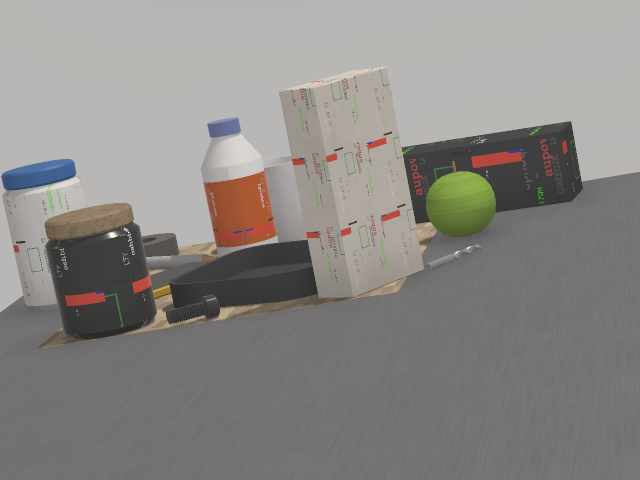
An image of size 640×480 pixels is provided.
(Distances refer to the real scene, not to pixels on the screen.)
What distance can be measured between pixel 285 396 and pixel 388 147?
388 millimetres

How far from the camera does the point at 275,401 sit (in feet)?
4.71

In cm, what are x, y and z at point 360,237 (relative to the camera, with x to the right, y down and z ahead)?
(3.3, -0.2, 175.2)

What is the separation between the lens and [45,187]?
1.95 meters

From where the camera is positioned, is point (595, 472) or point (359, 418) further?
point (359, 418)

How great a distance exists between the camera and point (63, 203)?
6.411ft

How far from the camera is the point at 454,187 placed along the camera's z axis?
191.2cm

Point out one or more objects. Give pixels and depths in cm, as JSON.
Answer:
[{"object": "bolt", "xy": [195, 310], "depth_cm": 176.5}, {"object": "tray", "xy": [250, 266], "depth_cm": 196.1}]

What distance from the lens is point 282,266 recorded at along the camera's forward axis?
6.379 ft

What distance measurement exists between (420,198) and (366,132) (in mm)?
301

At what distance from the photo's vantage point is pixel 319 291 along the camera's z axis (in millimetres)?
1768

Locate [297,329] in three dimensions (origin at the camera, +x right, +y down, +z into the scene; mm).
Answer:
(-17, 68, 1663)

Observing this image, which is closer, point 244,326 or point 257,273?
point 244,326

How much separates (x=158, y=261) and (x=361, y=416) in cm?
76.0

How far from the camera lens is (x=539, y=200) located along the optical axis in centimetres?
202.2

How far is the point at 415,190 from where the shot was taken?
2.05 metres

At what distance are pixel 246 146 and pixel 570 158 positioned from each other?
0.30 meters
